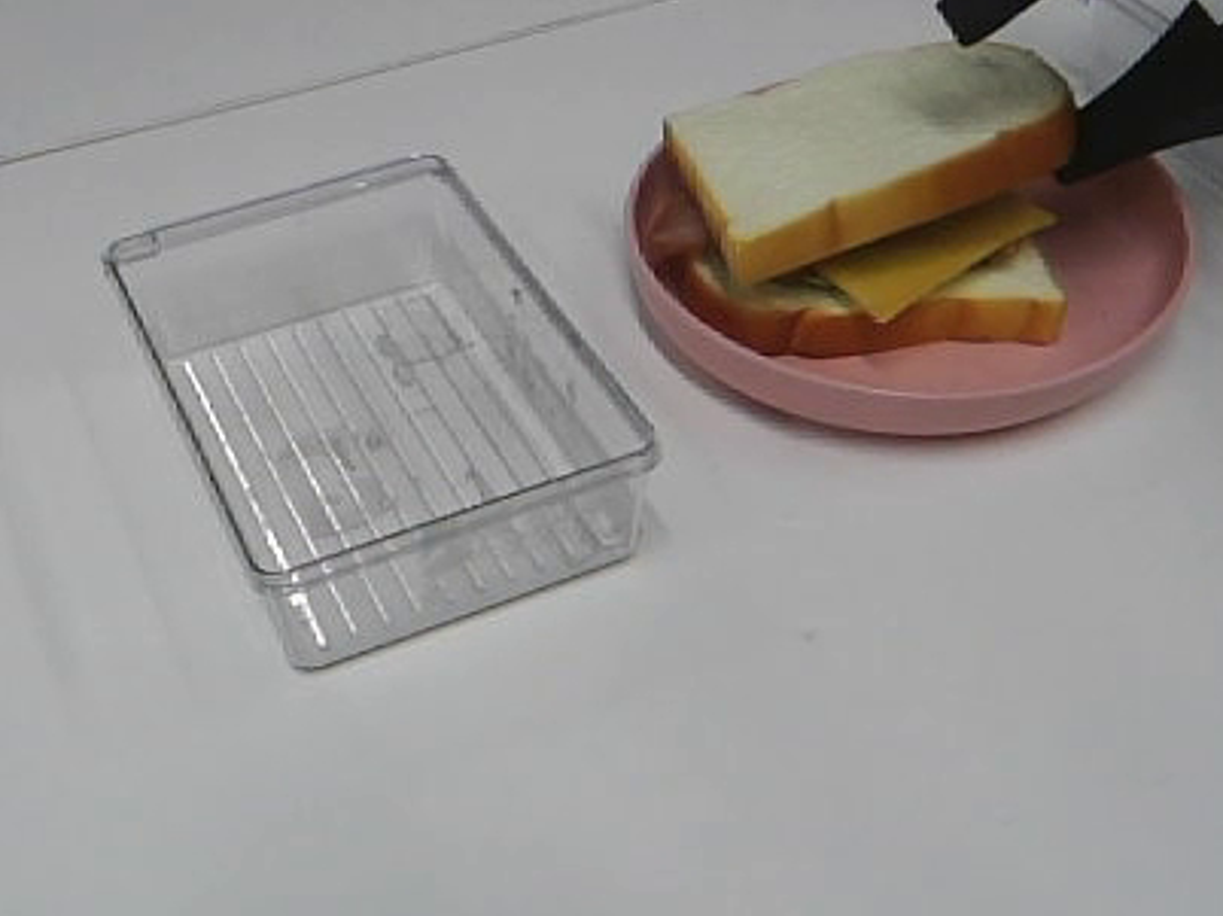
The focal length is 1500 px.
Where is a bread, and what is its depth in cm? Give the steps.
Position in the image: (807, 168)
Opposite edges: (701, 203), (1066, 87)
Apparent size = √((1066 − 701)² + (203 − 87)²) = 383 px
Physical size ≈ 14.4 cm
Depth = focal length × physical size ÷ apparent size = 1500 × 14.4 ÷ 383 = 56.4 cm
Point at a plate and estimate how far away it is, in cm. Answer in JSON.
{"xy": [1124, 244], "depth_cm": 57.7}
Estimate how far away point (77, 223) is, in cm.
63.7
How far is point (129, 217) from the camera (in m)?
0.639
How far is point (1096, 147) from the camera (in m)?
0.551
